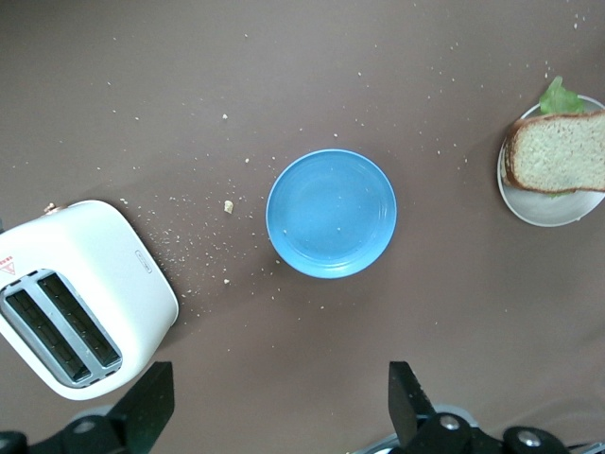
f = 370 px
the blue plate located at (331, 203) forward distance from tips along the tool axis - 407 mm
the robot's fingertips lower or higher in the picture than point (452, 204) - lower
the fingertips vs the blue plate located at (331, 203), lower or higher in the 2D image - lower
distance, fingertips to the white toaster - 344 mm
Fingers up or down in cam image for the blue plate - up
